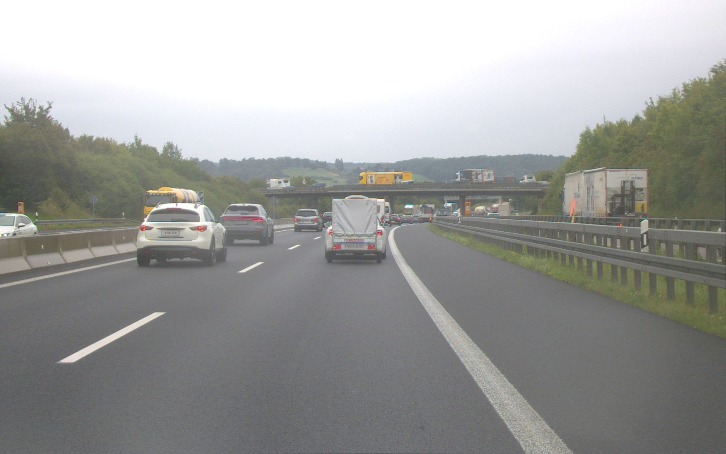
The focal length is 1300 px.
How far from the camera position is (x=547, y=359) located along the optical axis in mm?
13299

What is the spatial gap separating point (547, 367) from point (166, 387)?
12.3 feet

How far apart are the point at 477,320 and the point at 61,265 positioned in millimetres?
16617

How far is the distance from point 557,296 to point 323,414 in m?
13.6

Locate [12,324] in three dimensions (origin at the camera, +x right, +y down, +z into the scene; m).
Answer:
(-4.46, 1.30, 16.62)

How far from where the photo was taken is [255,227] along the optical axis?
169 ft

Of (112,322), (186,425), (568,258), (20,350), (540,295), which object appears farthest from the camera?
(568,258)

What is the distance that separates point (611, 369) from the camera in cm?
1246

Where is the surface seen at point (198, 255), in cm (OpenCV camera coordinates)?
(-414, 85, 3313)

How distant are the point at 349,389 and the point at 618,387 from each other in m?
2.34

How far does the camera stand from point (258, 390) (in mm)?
10723

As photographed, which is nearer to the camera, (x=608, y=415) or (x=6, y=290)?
(x=608, y=415)

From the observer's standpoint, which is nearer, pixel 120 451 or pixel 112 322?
pixel 120 451

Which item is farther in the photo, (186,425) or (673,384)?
(673,384)

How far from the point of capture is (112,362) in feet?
41.4

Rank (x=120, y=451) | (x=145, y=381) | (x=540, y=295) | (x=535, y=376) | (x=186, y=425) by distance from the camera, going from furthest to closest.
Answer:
(x=540, y=295) > (x=535, y=376) > (x=145, y=381) > (x=186, y=425) > (x=120, y=451)

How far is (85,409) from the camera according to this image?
31.4 feet

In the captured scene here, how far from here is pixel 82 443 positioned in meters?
8.31

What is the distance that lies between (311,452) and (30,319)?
9637 mm

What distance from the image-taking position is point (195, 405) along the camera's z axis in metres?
9.91

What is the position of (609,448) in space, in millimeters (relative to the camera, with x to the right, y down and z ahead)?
(1575, 1421, 8203)

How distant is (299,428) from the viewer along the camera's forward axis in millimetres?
8787

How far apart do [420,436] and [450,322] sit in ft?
28.1
